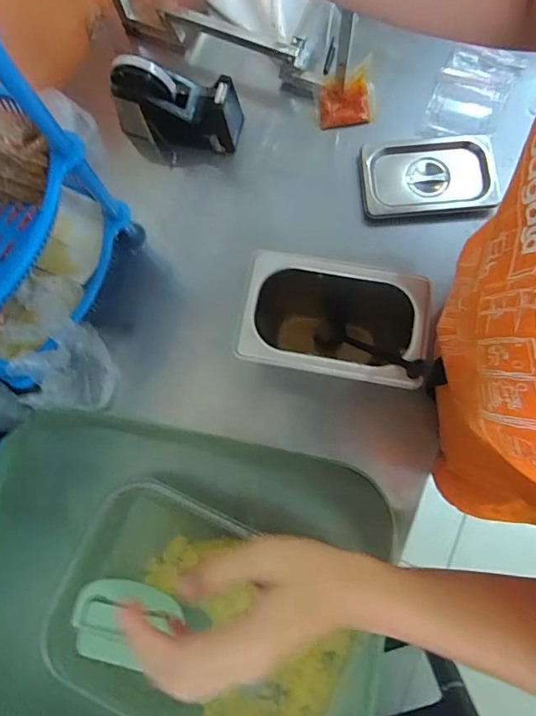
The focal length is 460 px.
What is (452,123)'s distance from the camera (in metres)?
0.61

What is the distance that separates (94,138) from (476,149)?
51.5 centimetres

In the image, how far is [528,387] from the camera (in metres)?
0.25

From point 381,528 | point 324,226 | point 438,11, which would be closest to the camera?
point 438,11

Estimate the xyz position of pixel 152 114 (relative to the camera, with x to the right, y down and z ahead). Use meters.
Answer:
(-0.149, -0.315, 0.591)

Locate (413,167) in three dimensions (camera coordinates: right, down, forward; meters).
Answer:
(0.194, -0.254, 0.601)

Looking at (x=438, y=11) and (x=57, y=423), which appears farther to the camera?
(x=57, y=423)

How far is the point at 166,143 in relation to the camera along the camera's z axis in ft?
2.09

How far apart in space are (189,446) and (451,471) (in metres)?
0.31

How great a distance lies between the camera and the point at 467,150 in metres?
0.59

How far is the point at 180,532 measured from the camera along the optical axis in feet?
1.74

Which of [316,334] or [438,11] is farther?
[316,334]

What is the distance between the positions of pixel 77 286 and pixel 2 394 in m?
0.16

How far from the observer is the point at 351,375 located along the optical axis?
0.43 m

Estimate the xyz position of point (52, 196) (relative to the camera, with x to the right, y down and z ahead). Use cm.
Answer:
(-21.1, -16.0, 45.7)

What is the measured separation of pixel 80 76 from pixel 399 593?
30.24 inches

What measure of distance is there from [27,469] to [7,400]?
78 mm

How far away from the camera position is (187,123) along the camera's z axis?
586 mm

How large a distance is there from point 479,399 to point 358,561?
0.13 m

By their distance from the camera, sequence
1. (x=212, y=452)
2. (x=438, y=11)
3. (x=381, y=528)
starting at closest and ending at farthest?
(x=438, y=11), (x=381, y=528), (x=212, y=452)

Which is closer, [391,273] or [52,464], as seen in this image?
[391,273]

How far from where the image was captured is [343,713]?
456 mm

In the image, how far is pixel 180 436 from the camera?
1.846ft
